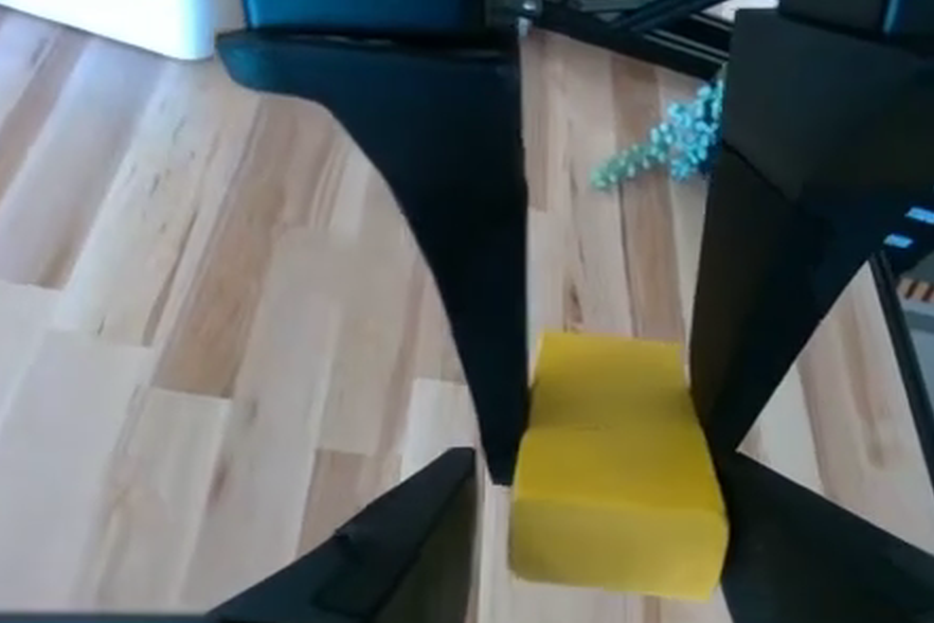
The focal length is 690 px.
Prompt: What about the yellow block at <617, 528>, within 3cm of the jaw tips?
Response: Yes

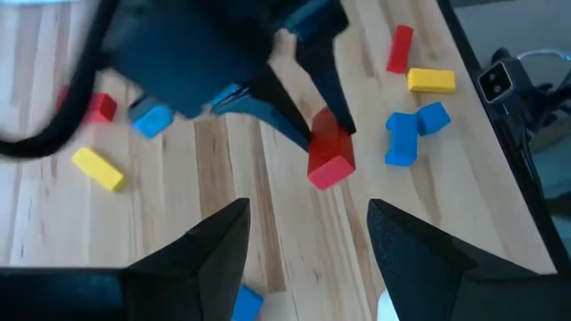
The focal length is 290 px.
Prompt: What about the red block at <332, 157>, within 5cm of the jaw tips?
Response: No

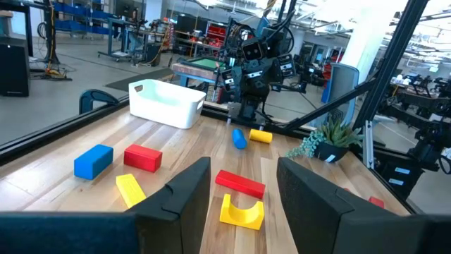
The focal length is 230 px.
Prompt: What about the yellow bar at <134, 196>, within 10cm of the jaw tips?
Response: No

